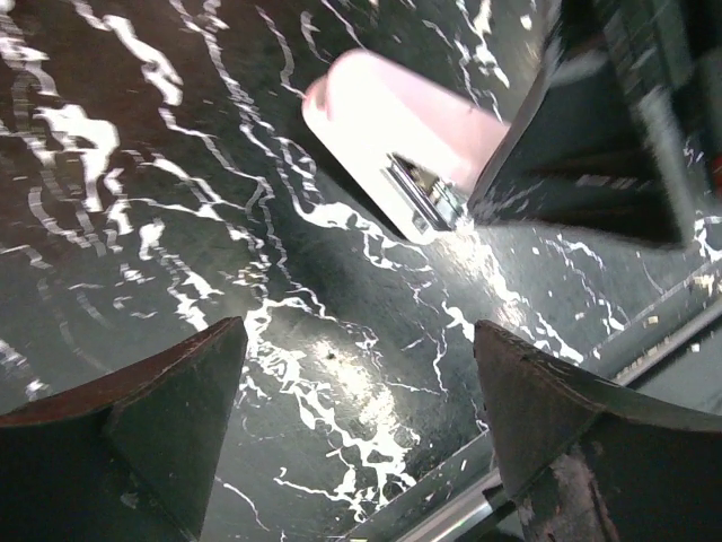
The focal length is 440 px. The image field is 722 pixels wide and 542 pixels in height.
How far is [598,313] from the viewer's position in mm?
286

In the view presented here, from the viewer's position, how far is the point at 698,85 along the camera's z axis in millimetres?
95

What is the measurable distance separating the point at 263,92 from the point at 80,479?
0.728ft

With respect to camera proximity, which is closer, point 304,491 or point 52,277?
point 52,277

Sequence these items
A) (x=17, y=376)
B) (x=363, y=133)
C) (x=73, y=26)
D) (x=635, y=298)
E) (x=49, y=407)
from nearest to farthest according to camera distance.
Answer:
(x=49, y=407), (x=363, y=133), (x=73, y=26), (x=17, y=376), (x=635, y=298)

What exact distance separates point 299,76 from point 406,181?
0.088 meters

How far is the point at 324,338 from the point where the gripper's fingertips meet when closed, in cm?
12.4

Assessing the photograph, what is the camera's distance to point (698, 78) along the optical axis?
0.093 m

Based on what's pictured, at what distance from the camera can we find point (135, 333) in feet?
0.844

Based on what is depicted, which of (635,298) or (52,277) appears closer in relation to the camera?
(52,277)

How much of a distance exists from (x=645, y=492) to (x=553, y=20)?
0.311ft

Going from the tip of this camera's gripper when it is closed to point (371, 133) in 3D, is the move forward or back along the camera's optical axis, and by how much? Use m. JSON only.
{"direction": "forward", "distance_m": 0.033}

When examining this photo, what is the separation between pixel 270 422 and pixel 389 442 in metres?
0.078

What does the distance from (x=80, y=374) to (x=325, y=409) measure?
0.147m

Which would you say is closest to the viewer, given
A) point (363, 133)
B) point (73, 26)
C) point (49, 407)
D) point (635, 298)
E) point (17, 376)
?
point (49, 407)

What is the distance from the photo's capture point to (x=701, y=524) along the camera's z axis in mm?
56

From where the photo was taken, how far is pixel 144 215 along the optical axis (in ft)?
0.810

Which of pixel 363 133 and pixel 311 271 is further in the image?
pixel 311 271

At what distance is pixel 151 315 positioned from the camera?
0.842 feet

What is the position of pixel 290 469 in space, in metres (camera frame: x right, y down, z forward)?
(-0.046, 0.125, 0.282)

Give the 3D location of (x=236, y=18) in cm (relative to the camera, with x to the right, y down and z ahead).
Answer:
(-6.8, -13.8, 23.5)

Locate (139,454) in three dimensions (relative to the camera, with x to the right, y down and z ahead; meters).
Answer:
(-0.042, 0.034, 0.082)

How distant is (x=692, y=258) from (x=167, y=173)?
13.08 inches

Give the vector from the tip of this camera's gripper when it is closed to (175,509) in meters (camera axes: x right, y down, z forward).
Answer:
(-0.040, 0.033, -0.051)

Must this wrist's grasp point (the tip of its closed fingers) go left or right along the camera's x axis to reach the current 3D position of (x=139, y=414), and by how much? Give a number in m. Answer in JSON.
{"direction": "left", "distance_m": 0.040}

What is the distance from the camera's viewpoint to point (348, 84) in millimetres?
175

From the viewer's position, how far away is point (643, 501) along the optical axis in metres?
0.062
